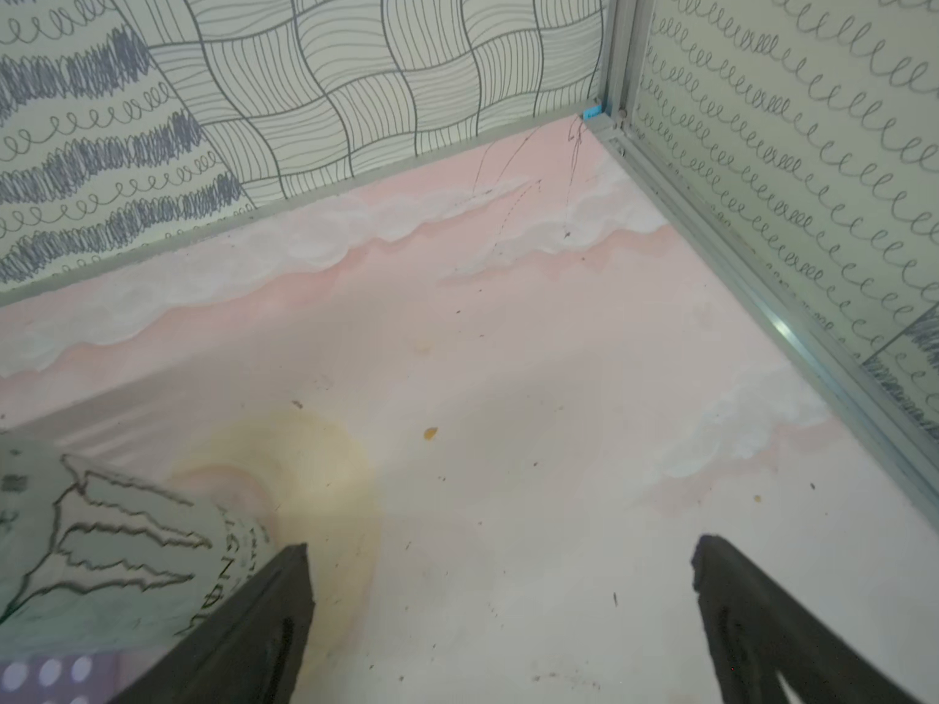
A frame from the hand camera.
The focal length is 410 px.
Q: how much to nudge the hand left or right for the silver-white can at pixel (76, 556)
A: 13.1 centimetres left.
Q: What forward advance puts the fingertips level with the silver-white can at pixel (76, 556)?
A: 2.0 centimetres ahead.
